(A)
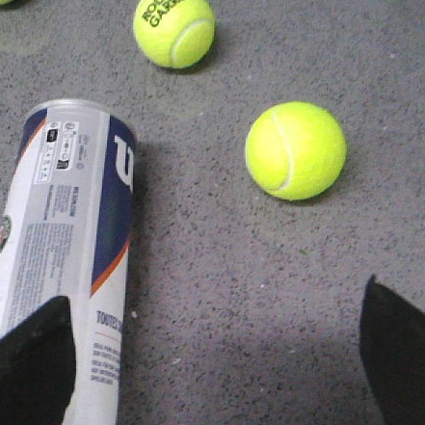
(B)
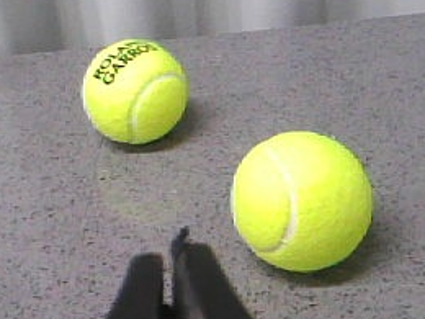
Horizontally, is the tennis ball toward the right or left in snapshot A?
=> Right.
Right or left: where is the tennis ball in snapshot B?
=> Right.
